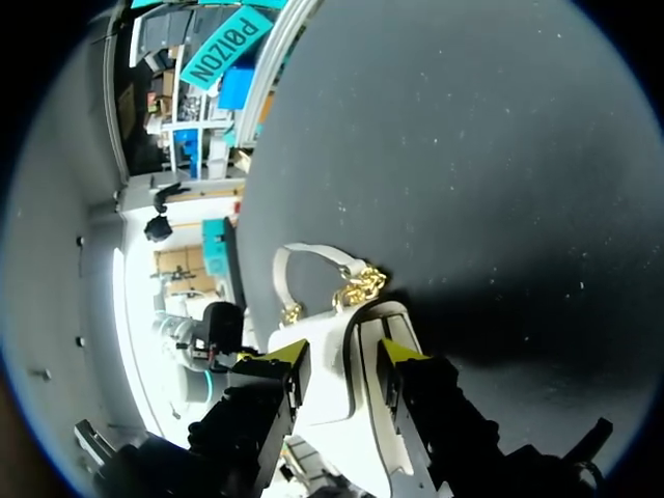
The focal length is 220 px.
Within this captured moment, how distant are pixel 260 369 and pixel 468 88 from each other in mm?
158

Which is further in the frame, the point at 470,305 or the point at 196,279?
the point at 196,279

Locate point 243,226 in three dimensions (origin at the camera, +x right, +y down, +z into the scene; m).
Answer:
(-0.302, -0.095, 0.609)

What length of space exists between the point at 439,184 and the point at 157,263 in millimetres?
3732

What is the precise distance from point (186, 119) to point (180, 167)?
51.60 inches

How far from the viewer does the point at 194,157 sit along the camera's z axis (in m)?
2.454

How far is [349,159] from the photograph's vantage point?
0.521 ft

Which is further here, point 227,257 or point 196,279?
point 196,279

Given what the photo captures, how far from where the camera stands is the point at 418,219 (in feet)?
0.378

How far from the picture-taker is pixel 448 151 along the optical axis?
3.63 inches

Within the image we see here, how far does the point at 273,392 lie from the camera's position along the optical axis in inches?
2.56

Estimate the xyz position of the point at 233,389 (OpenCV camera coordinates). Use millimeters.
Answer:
(-40, 48, 63)

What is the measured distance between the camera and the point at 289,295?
301 millimetres

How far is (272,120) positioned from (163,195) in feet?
11.089

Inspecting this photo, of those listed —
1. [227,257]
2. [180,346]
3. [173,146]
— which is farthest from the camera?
[173,146]

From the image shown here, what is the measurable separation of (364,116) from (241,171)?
12.602 feet

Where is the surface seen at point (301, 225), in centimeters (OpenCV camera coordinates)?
(-4.8, -3.7, 24.4)

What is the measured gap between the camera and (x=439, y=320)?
0.359 ft

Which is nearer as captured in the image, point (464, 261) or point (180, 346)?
point (464, 261)

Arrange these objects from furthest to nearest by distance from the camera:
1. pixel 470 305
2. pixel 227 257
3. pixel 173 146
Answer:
pixel 173 146
pixel 227 257
pixel 470 305

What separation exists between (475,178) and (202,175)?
12.857 ft

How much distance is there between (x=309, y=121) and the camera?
206 millimetres

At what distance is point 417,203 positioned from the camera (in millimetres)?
114
